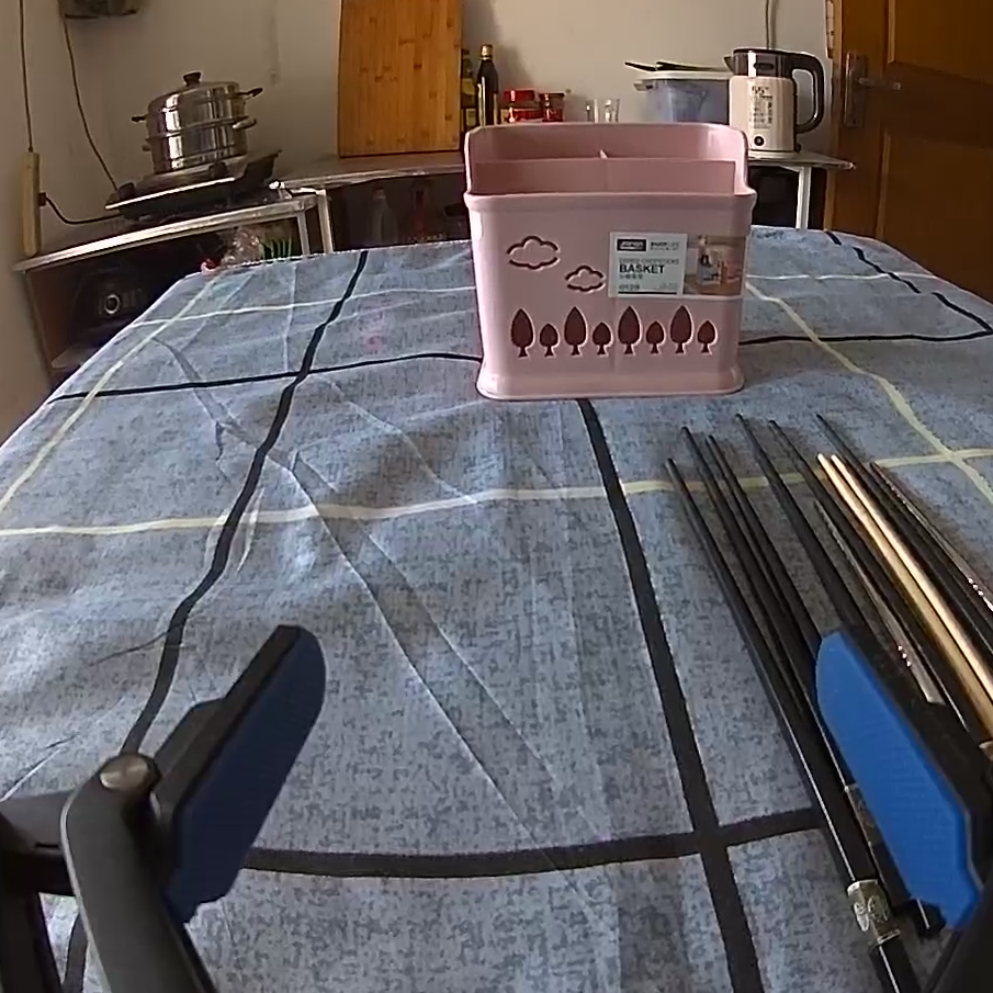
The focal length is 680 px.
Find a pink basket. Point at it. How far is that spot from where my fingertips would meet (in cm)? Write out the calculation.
Where the fingertips would meet: pixel (565, 622), depth ≈ 13.1 cm
Pink basket: pixel (609, 234), depth ≈ 32.2 cm
Ahead = object depth − fingertip depth = 32.2 − 13.1 = 19.1 cm
Right of the fingertips ≈ 2.1 cm
Down from the fingertips ≈ -13.9 cm
Straight-line distance = √(ahead² + right² + down²) = √(19.1² + 2.1² + (-13.9)²) = 23.7 cm
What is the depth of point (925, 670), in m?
0.186
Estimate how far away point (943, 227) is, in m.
1.508
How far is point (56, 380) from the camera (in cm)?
124.7
